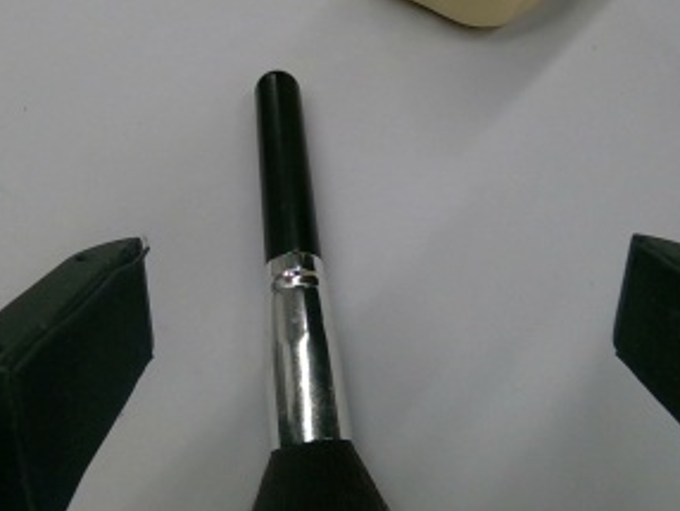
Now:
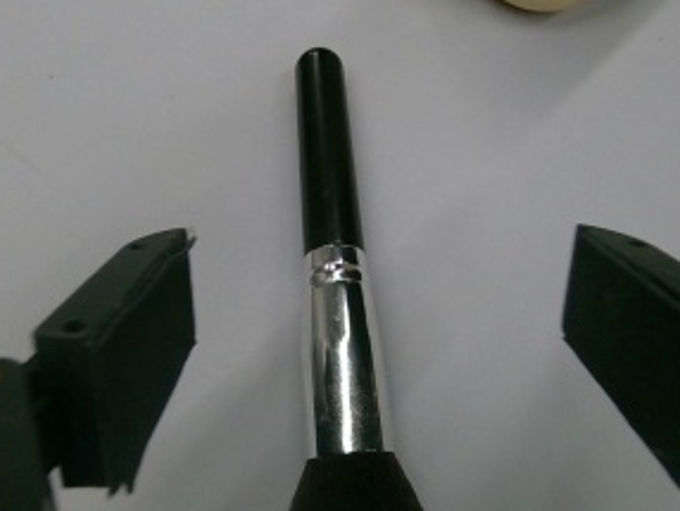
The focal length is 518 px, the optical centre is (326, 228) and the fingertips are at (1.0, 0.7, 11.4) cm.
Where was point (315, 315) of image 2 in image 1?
[276, 319]
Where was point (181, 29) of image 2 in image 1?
[147, 58]
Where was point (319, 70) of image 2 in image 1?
[277, 91]
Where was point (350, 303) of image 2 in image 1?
[308, 306]
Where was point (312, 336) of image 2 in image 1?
[273, 338]
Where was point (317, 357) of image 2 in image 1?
[278, 358]
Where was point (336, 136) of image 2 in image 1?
[293, 153]
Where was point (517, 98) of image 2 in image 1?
[464, 109]
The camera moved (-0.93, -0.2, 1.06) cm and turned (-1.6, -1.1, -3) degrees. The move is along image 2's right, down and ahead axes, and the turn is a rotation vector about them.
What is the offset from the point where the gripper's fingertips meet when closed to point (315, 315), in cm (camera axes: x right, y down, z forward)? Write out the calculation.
In image 1: (276, 319)
Lens distortion: small
Corrected for the turn = (276, 319) rotated by (1.6, 1.1, 3) degrees = (282, 302)
Disparity in x = 282 − 315 = -33 px
Pixels from centre = 282 − 326 = -44 px
Depth = (focal length × move right − pixels from centre × move ahead) ÷ disparity = (518 × (-0.93) − (-44) × 1.06) ÷ (-33) = (-481.74 − (-46.64)) ÷ (-33) = -435.1 ÷ (-33) = 13.2 cm
Right of the camera = (x − centre x) × depth ÷ focal length = (315 − 326) × 13.2 ÷ 518 = -0.3 cm
Down from the camera = (y − centre y) × depth ÷ focal length = (315 − 228) × 13.2 ÷ 518 = 2.2 cm
Offset = (right, down, depth) − fingertips = (-0.3, 2.2, 13.2) − (1.0, 0.7, 11.4) = (-1.3, 1.5, 1.8) cm
If I closed now, would that point be between the fingertips? no
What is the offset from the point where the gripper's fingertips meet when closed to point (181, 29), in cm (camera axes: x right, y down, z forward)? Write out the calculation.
In image 1: (147, 58)
Lens distortion: small, but the point shifts too little to triangulate reliably
Depth ≈ 20.5 cm
Right of the camera = (x − centre x) × depth ÷ focal length = (181 − 326) × 20.5 ÷ 518 = -5.7 cm
Down from the camera = (y − centre y) × depth ÷ focal length = (29 − 228) × 20.5 ÷ 518 = -7.9 cm
Offset = (right, down, depth) − fingertips = (-5.7, -7.9, 20.5) − (1.0, 0.7, 11.4) = (-6.7, -8.6, 9.1) cm
If I closed now, would that point be between the fingertips? no
